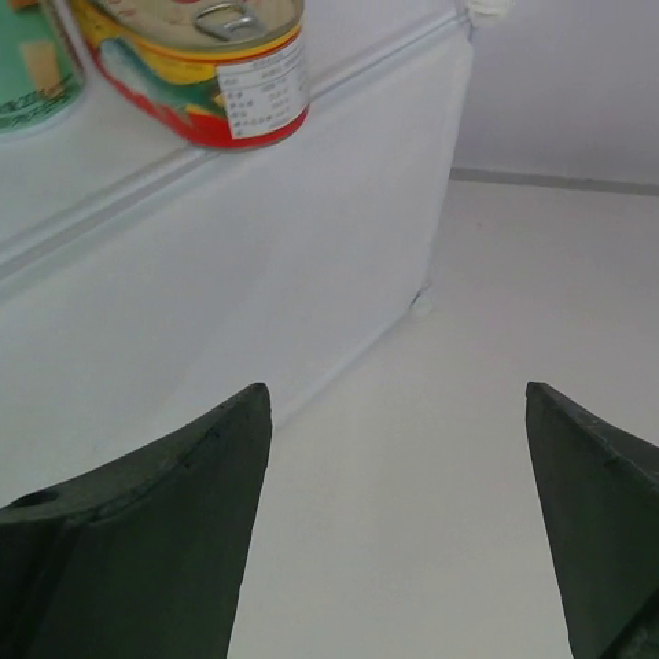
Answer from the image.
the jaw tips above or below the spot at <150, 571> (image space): Above.
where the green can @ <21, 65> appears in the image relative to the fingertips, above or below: Above.
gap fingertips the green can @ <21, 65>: 0.194 meters.
